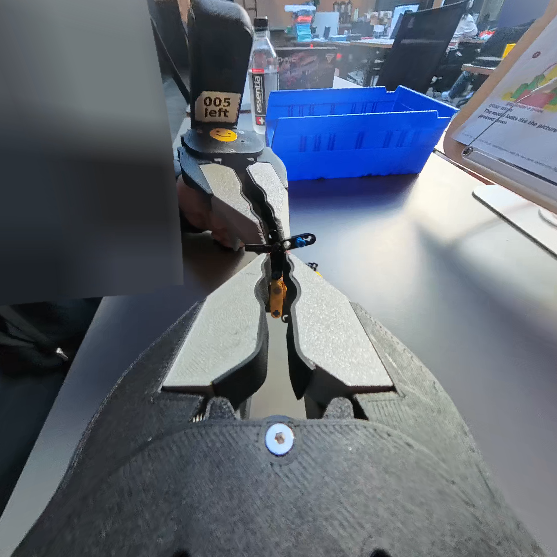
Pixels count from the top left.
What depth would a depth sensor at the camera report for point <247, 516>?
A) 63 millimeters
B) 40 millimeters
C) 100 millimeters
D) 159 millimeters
B)
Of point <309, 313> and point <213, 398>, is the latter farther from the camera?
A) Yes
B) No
B)
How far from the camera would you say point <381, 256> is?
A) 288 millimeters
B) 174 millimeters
A)
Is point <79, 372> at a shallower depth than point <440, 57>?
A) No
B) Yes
B)
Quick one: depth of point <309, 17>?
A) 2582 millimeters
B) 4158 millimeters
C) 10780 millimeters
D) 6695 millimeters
B)
